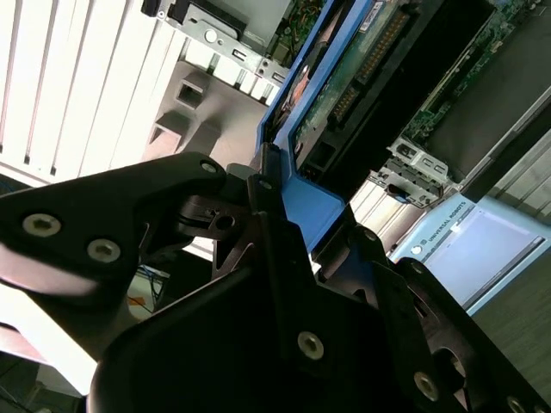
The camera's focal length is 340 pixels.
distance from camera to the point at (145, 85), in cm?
Roughly 46.4 cm from the viewpoint.
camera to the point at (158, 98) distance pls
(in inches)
That's 18.6 in.
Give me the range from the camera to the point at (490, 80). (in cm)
Estimated at 39.6 cm.
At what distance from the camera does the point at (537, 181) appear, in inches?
Depth: 20.6 in.
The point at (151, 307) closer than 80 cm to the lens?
No.
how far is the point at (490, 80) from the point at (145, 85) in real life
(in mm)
They're about 435 mm apart.
